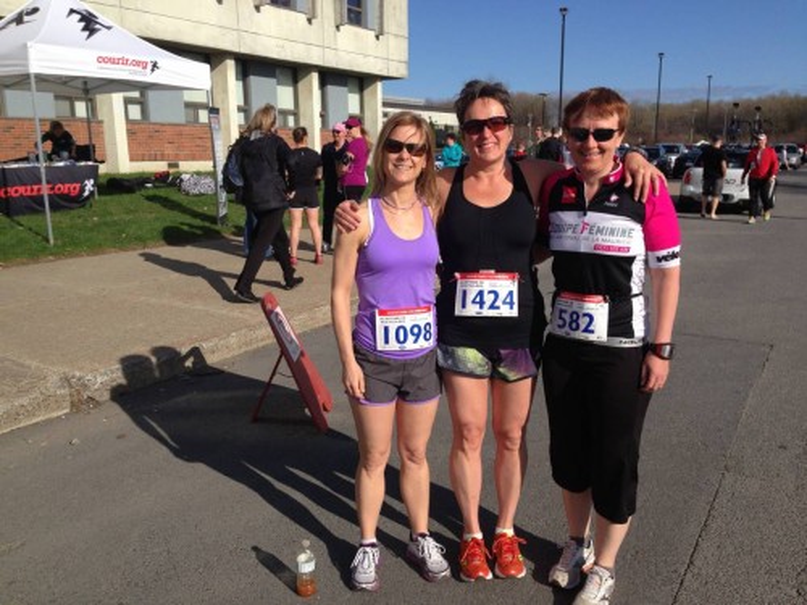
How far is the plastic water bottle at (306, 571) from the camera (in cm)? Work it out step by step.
Endpoints: (305, 539), (305, 597)
Physical size ≈ 23.0 cm
Apparent size = 597 − 539 = 58 px
Focal length ≈ 670 px
Distance = focal length × physical size ÷ apparent size = 670 × 23.0 ÷ 58 = 265.7 cm
